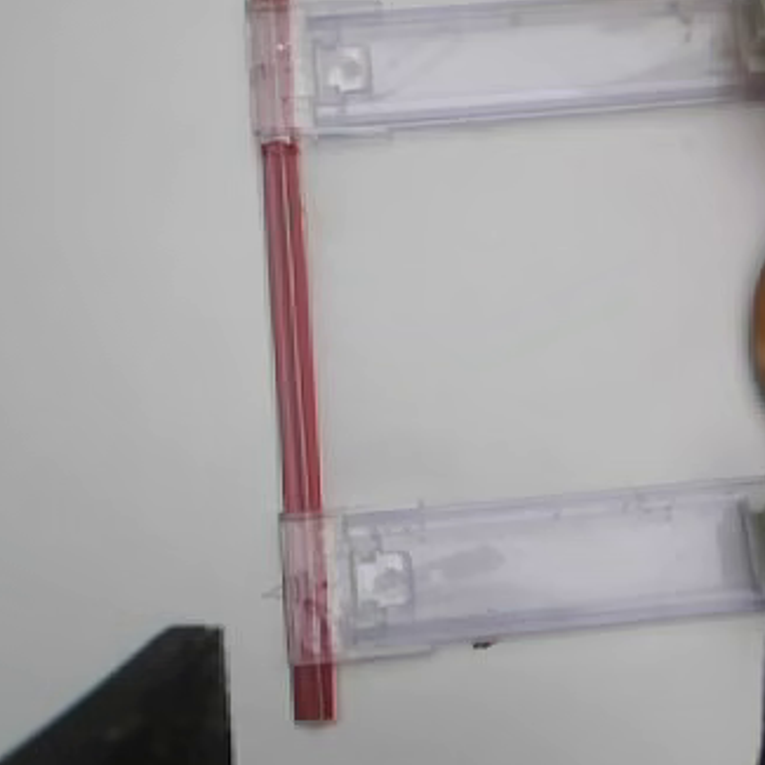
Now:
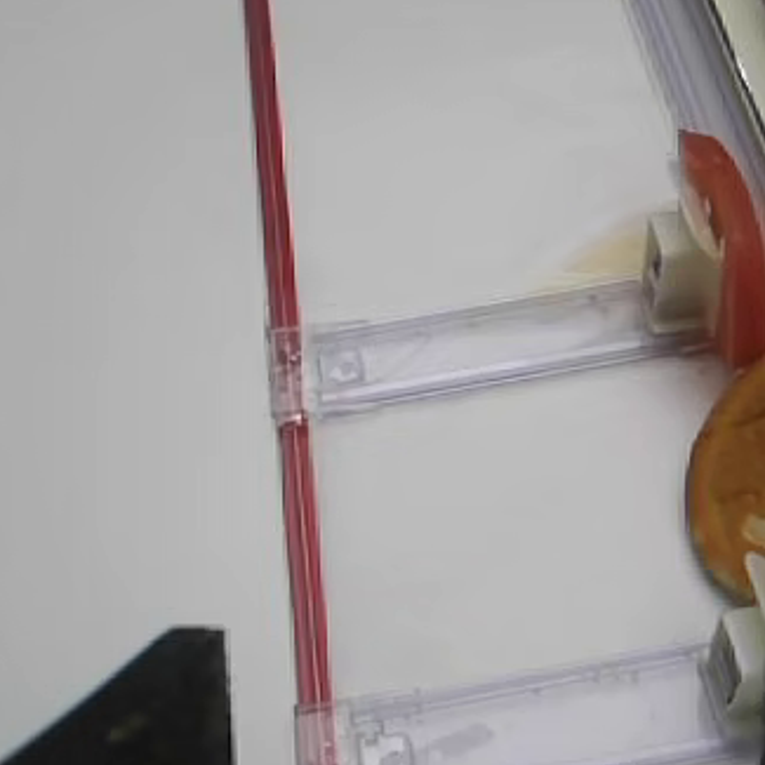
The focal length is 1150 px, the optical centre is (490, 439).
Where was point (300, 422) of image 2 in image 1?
[288, 142]
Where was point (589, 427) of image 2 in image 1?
[650, 189]
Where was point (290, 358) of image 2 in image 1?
[277, 50]
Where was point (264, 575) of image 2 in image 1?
[245, 342]
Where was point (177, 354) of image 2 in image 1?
[129, 19]
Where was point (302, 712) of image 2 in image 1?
[288, 520]
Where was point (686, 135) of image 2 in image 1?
out of view
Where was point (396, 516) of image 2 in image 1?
[406, 283]
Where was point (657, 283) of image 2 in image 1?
out of view
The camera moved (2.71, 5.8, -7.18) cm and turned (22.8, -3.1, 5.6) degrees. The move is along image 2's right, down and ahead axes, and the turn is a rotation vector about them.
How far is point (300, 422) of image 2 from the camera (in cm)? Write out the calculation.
In image 1: (288, 142)
Lens distortion: small
With the camera's turn undone = (288, 142) rotated by (-22.8, 3.1, -5.6) degrees = (350, 625)
Shift in y = 625 - 422 = 203 px
Pixels from centre = 625 - 439 = 186 px
Depth = (focal length · move down - pixels from centre · move ahead) / shift = (1150 · 5.8 - 186 · (-7.18)) / 203 = (6670 - (-1335.48)) / 203 = 8005.48 / 203 = 39.4 cm
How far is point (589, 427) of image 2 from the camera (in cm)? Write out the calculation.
In image 1: (650, 189)
Lens distortion: small
With the camera's turn undone = (650, 189) rotated by (-22.8, 3.1, -5.6) degrees = (710, 634)
Shift in y = 634 - 427 = 207 px
Pixels from centre = 634 - 439 = 195 px
Depth = (focal length · move down - pixels from centre · move ahead) / shift = (1150 · 5.8 - 195 · (-7.18)) / 207 = (6670 - (-1400.1)) / 207 = 8070.1 / 207 = 39.0 cm
